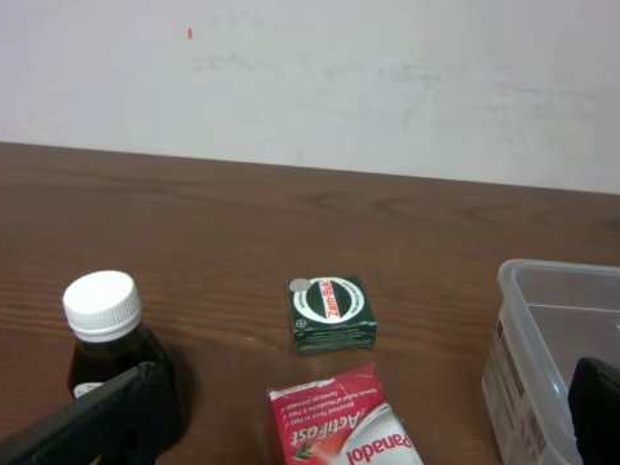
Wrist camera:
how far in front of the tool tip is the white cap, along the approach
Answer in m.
0.087

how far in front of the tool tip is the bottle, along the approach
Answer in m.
0.083

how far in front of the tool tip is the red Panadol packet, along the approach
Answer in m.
0.093

